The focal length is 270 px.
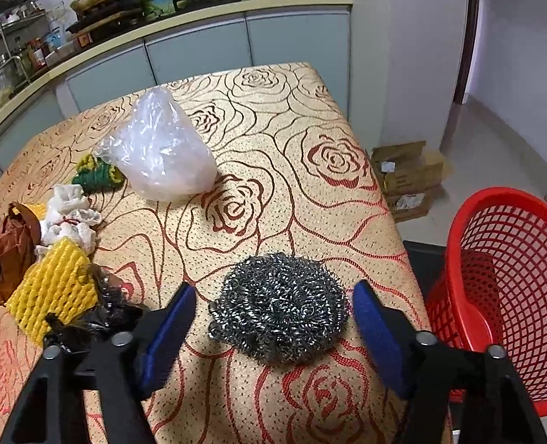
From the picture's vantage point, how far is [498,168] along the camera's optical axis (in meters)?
1.14

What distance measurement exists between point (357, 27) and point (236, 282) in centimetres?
100.7

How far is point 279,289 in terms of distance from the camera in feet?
0.36

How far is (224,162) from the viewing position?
0.760 ft

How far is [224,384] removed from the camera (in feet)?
0.38

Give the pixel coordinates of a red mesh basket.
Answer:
(522, 301)

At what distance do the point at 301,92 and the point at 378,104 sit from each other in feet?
2.12

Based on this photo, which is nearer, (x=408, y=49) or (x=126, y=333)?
(x=126, y=333)

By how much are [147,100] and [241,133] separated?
108mm

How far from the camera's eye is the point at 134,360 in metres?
0.07

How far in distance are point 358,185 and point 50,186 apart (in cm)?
36.4

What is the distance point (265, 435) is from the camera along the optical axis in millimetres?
98

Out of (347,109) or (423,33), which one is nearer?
(423,33)

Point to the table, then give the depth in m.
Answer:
(320, 117), 0.266 m

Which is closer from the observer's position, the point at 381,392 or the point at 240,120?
the point at 381,392

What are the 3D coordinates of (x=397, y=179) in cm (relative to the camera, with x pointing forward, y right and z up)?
(83.9, 42.5, 14.6)

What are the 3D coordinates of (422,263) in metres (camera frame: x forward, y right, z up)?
(0.331, 0.209, -0.059)

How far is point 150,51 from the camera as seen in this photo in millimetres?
731

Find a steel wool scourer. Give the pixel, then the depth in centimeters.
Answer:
(281,307), 10.3 centimeters

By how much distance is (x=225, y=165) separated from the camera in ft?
0.75
